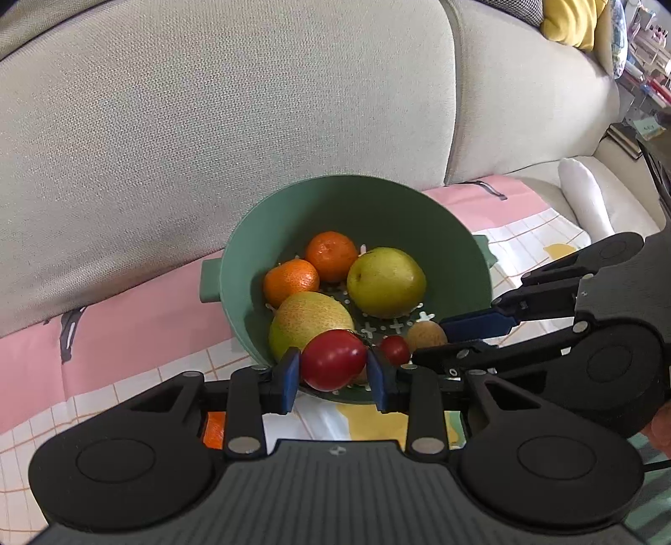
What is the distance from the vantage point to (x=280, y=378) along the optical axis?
108mm

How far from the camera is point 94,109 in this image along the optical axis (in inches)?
7.20

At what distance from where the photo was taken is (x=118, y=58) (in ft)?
0.561

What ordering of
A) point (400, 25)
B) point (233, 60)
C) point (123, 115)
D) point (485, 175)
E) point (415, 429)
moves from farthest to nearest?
point (485, 175), point (400, 25), point (233, 60), point (123, 115), point (415, 429)

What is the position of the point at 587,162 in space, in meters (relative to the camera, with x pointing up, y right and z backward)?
(0.319, 0.686, -0.610)

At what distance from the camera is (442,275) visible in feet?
0.888

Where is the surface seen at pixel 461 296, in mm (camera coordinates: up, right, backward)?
(-15, 101, -244)

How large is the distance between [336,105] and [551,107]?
50.3cm

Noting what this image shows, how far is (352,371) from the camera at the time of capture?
0.144 meters

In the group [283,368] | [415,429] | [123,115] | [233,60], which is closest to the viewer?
[415,429]

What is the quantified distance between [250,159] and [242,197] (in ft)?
0.137

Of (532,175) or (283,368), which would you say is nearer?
(283,368)

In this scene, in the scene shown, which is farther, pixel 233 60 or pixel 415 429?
pixel 233 60

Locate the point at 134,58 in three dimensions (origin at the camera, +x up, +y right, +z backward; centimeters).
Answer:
(19.4, -18.0, -18.0)

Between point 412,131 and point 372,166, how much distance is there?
2.86 inches

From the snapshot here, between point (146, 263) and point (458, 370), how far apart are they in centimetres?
31.1

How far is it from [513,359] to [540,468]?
0.078 metres

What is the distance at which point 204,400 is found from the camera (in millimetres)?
90

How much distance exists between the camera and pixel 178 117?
0.754 feet

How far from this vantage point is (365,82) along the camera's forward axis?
11.67 inches

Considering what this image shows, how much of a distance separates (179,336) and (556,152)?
804 millimetres

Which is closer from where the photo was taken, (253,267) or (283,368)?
(283,368)

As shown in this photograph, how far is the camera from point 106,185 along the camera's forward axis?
22.5 centimetres
